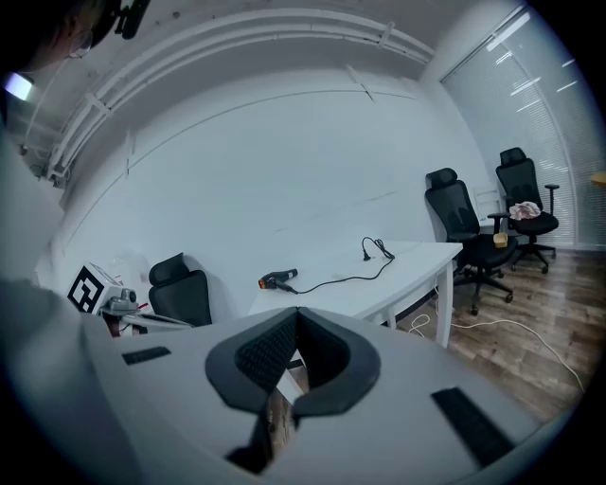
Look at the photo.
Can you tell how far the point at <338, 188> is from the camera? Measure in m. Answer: about 0.949m
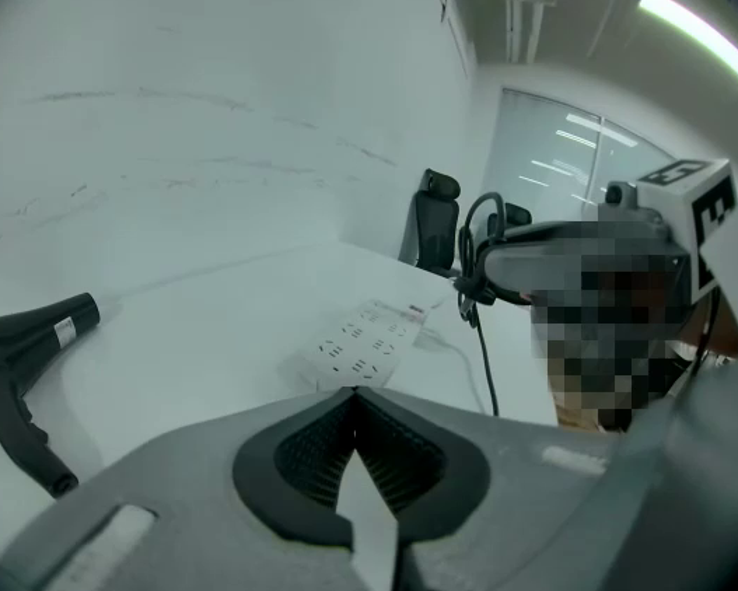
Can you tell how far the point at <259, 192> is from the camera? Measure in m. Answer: about 0.374m
